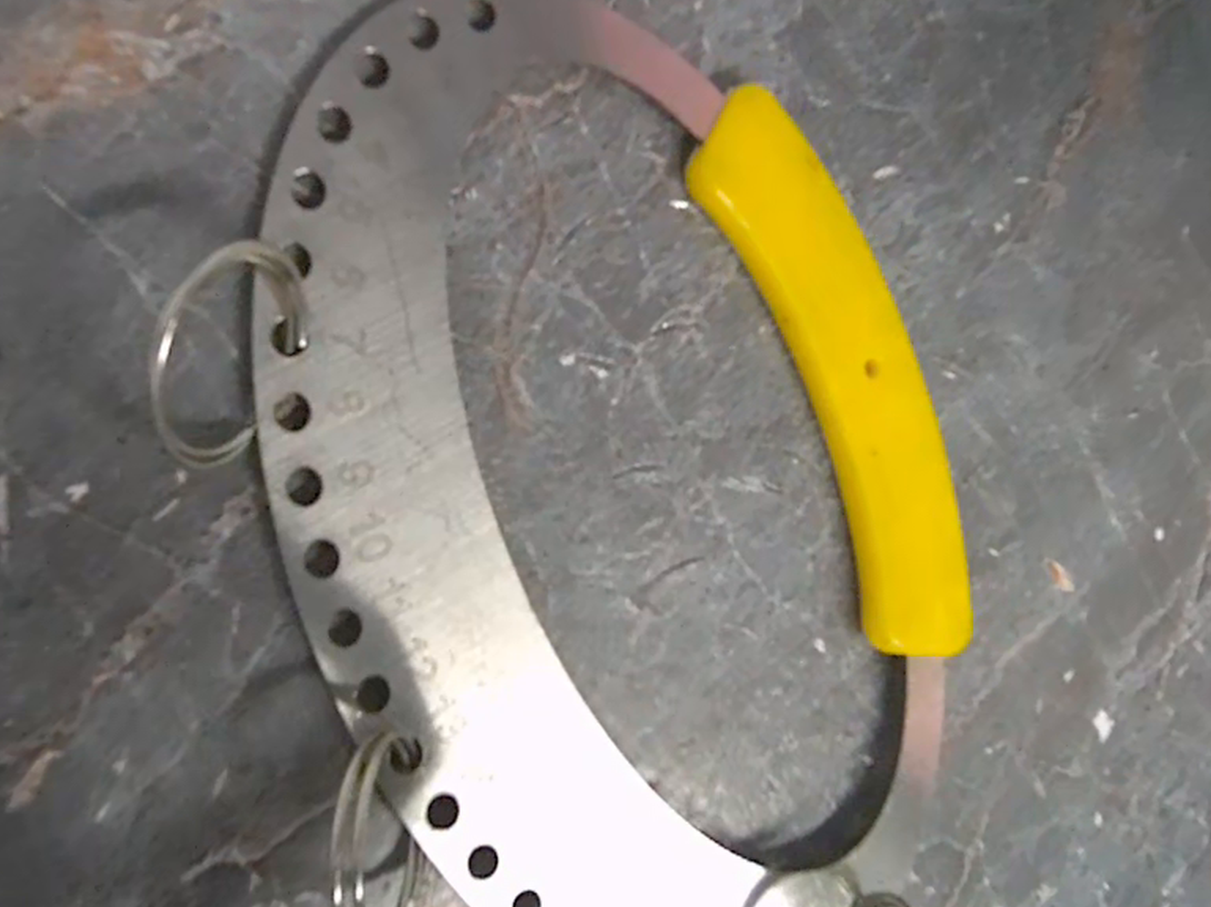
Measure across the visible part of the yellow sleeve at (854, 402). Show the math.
Physical span ≈ 8.1 cm
Edge pixels: (732, 95), (955, 655)
Apparent span = √((955 − 732)² + (655 − 95)²) = 603 px
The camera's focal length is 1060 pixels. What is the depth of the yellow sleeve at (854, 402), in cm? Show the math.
Depth = focal length × physical span ÷ apparent span = 1060 × 8.1 ÷ 603 = 14.2 cm
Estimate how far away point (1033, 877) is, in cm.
16.7
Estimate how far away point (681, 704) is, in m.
0.143
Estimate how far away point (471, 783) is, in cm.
13.0
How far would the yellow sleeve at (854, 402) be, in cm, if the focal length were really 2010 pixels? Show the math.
Depth = focal length × physical span ÷ apparent span = 2010 × 8.1 ÷ 603 = 27.0 cm
